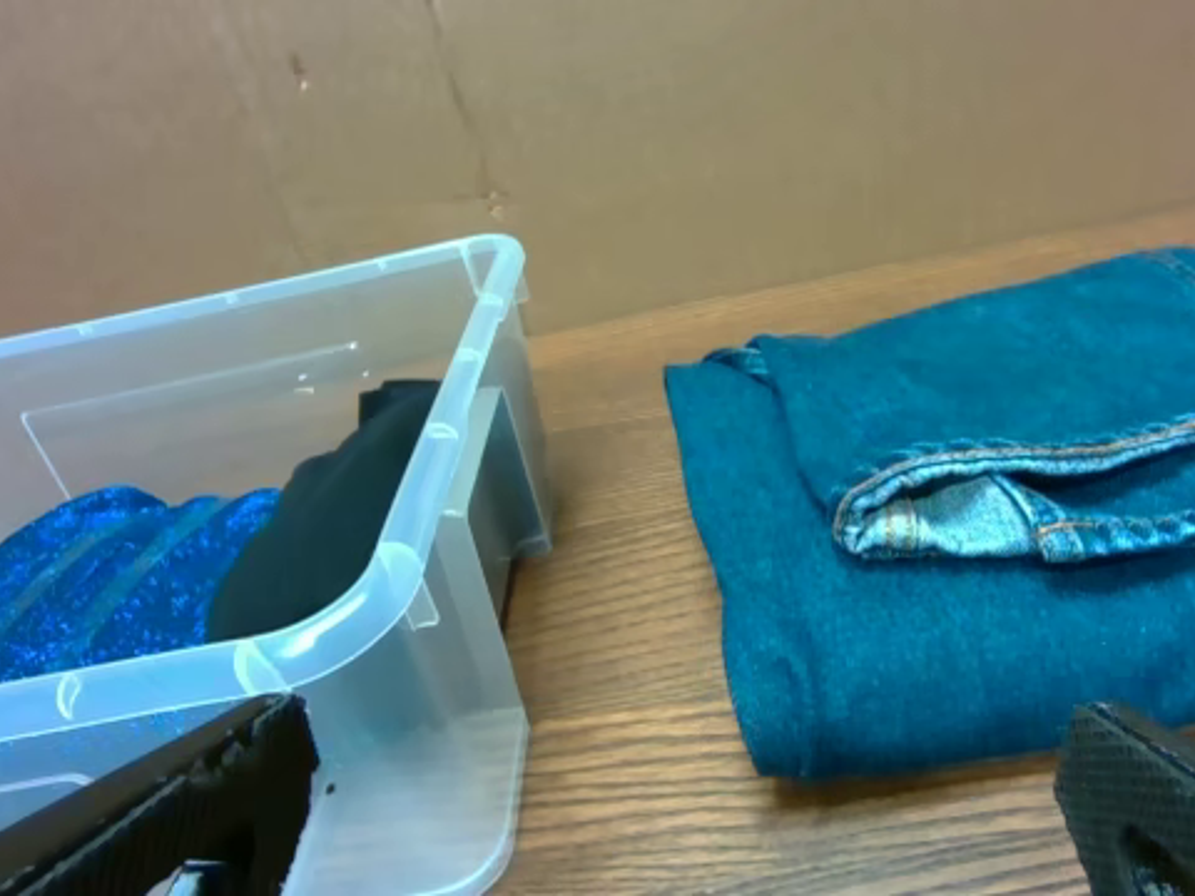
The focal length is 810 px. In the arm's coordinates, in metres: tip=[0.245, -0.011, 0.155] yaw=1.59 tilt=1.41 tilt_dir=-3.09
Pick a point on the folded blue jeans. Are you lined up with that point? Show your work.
Folded blue jeans: pixel (1094, 501)
Spot straight below the gripper: below the picture
Offset right in the picture: about 0.125 m
Offset up in the picture: about 0.168 m
Picture right, in the arm's axes = (cos(yaw), sin(yaw)) = (cos(1.59), sin(1.59)) = (-0.019, 1.000)
Picture up, in the arm's axes = (-sin(yaw), cos(yaw)) = (-1.000, -0.019)
Move = offset right * picture right + offset up * picture up = 0.125 * (-0.019, 1.000) + 0.168 * (-1.000, -0.019) = (-0.170, 0.122) m
Target = tip + move = (0.245, -0.011) + (-0.170, 0.122) = (0.075, 0.111) m
Distance to move = sqrt((-0.170)^2 + 0.122^2) = 0.209 m
Lined up (within 0.02 m)? 0.209 >= 0.02, so no
